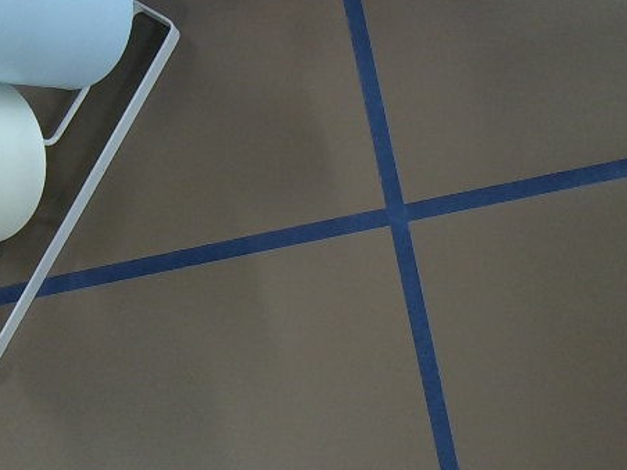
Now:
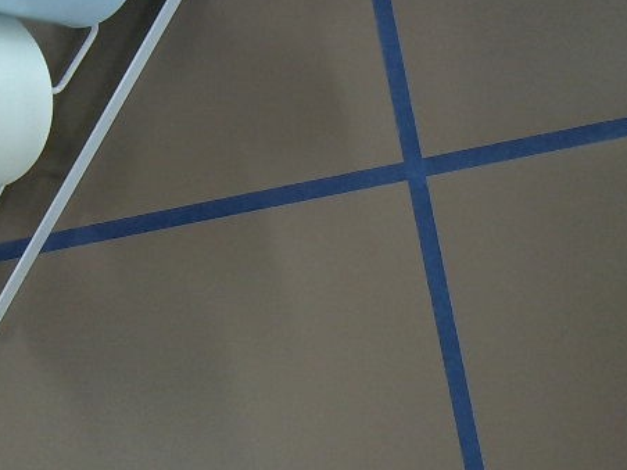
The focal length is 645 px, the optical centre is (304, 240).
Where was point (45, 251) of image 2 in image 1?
[40, 296]
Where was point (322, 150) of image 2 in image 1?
[307, 196]
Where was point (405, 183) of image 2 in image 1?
[388, 228]
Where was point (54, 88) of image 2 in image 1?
[47, 140]
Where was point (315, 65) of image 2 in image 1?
[300, 115]
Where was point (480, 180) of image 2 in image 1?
[460, 225]
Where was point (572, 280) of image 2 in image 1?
[550, 321]
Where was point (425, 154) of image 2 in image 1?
[406, 200]
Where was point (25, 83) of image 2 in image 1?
[19, 145]
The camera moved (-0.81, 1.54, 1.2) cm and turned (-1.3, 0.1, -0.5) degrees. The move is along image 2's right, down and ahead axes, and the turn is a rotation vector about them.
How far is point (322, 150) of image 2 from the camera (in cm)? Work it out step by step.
Match in image 1: (307, 196)
Lens distortion: small
With the camera's turn undone = (307, 196) rotated by (1.3, -0.1, 0.5) degrees = (306, 181)
Parallax in y = 181 - 150 = 31 px
Pixels from centre = 181 - 240 = -59 px
Depth = (focal length * move down - pixels from centre * move ahead) / parallax = (645 * 1.54 - (-59) * 1.2) / 31 = (993.3 - (-70.8)) / 31 = 1064.1 / 31 = 34.3 cm
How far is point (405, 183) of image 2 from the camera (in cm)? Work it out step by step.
Match in image 1: (388, 228)
Lens distortion: small
With the camera's turn undone = (388, 228) rotated by (1.3, -0.1, 0.5) degrees = (387, 214)
Parallax in y = 214 - 183 = 31 px
Pixels from centre = 214 - 240 = -26 px
Depth = (focal length * move down - pixels from centre * move ahead) / parallax = (645 * 1.54 - (-26) * 1.2) / 31 = (993.3 - (-31.2)) / 31 = 1024.5 / 31 = 33.0 cm
